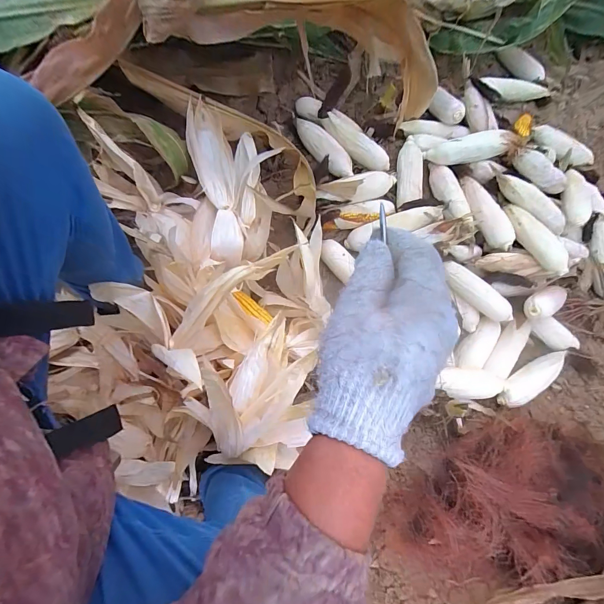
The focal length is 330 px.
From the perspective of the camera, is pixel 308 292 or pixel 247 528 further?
pixel 308 292

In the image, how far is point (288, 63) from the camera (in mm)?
843

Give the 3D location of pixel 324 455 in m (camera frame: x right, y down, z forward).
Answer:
(0.013, 0.088, 0.190)

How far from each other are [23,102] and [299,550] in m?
0.431

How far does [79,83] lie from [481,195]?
0.816 metres

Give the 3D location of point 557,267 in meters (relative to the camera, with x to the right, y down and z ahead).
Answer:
(0.555, -0.076, 0.713)

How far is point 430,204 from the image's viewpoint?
75.9 cm

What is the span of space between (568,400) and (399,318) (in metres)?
0.791

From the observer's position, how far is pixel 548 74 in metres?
0.948

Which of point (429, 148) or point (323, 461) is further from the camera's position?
point (429, 148)

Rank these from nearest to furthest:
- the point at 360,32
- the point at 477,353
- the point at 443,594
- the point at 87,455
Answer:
the point at 87,455 → the point at 443,594 → the point at 360,32 → the point at 477,353

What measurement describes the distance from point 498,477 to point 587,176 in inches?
34.08

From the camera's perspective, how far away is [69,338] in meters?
0.635

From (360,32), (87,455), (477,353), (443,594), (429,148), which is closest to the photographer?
(87,455)

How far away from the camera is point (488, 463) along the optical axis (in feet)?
2.013

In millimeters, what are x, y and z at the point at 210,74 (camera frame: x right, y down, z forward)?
(-214, -537, 795)

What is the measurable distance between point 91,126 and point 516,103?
105.2cm

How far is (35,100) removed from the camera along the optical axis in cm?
32.1

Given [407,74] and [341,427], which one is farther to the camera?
[407,74]

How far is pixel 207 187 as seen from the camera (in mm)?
680

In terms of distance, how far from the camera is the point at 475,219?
72.2 centimetres

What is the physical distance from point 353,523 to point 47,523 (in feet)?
0.637

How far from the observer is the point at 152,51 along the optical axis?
2.498 ft
